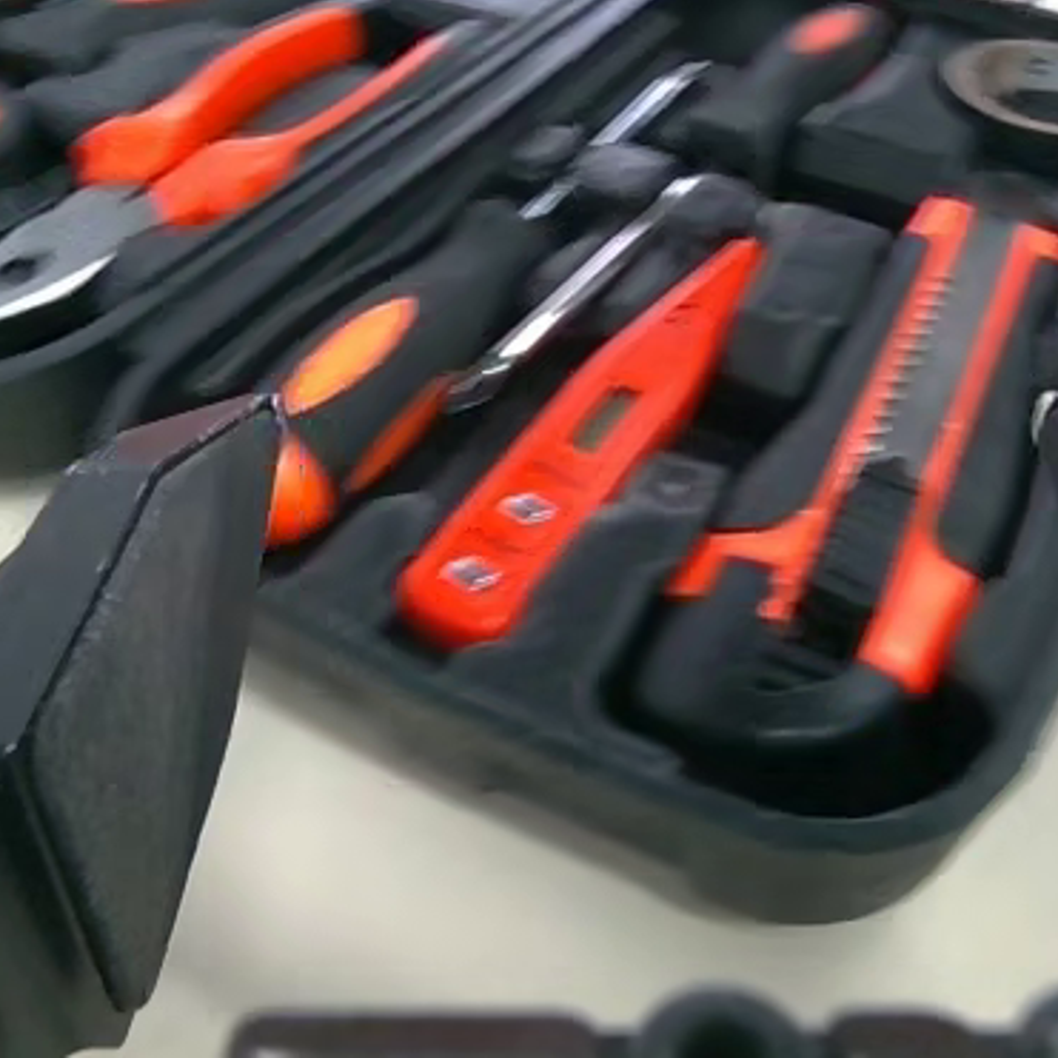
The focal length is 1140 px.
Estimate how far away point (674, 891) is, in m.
0.15
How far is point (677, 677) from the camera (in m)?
0.15
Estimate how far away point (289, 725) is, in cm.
16.5
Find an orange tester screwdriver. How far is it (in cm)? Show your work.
Location: (836, 574)
Edges: (779, 437), (1000, 550)
Apparent size = sqrt((1000 - 779)^2 + (550 - 437)^2) = 248 px
Physical size ≈ 3.7 cm
Depth = focal length * physical size / apparent size = 1140 * 3.7 / 248 = 17.0 cm
